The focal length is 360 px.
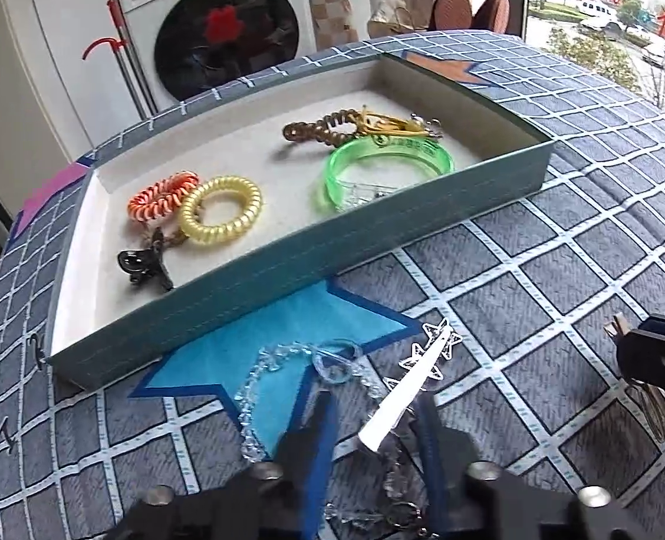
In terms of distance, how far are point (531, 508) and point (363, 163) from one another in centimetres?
21.3

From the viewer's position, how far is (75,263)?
19.4cm

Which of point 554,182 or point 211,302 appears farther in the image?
point 554,182

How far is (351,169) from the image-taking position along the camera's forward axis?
0.226m

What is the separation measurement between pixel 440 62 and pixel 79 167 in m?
0.455

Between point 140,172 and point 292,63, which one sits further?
point 292,63

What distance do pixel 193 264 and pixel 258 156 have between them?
107 mm

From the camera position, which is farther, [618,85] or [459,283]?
[618,85]

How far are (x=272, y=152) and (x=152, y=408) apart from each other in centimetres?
19.2

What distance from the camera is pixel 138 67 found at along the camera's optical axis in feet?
3.053

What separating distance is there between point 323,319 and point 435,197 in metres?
0.077

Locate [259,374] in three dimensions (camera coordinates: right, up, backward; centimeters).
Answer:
(-3.1, -4.3, -14.8)

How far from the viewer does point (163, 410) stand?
0.143m

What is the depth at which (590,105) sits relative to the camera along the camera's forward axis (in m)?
0.276

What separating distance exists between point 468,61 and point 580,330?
0.372 metres

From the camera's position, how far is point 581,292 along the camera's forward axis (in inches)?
5.70

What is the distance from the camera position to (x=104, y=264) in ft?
0.716

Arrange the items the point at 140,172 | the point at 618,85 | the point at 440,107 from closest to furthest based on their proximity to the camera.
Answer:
1. the point at 440,107
2. the point at 140,172
3. the point at 618,85

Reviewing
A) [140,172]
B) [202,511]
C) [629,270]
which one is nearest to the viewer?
[202,511]

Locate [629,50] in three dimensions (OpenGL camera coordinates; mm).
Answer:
(3594, 3005, -2821)

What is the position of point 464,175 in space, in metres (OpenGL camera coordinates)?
(0.061, 0.046, -0.161)

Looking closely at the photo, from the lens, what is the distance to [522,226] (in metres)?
0.178

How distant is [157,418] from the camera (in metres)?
0.141
